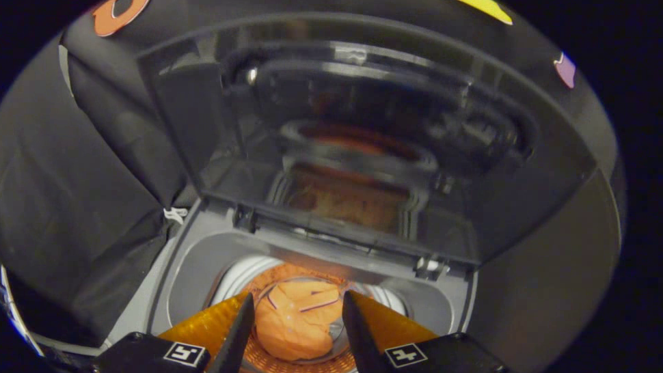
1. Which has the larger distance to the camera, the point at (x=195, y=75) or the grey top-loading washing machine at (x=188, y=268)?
grey top-loading washing machine at (x=188, y=268)
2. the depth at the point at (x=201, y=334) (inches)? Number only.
2.7
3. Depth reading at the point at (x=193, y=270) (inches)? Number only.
8.0
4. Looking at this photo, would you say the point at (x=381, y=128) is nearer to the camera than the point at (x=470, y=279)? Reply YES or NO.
YES
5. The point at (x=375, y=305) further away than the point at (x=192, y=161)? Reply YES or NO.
NO
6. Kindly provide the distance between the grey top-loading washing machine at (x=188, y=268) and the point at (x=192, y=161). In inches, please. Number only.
5.6
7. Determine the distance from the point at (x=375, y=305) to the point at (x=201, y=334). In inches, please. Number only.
4.1
